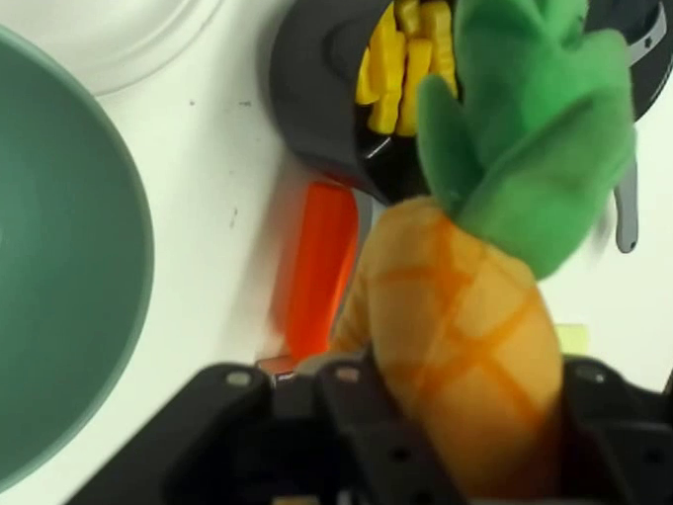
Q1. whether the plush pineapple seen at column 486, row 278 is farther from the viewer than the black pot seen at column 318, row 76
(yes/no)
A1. No

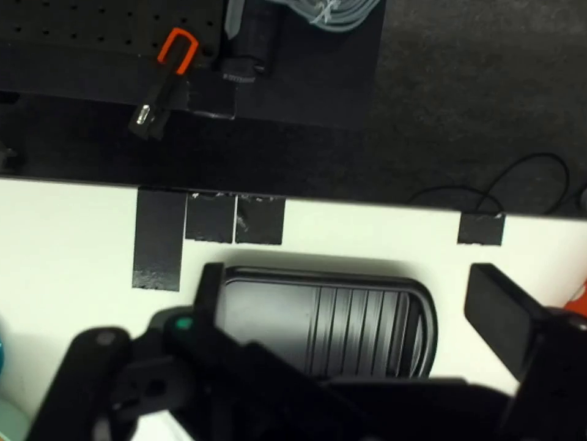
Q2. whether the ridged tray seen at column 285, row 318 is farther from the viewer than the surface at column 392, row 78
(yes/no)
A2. No

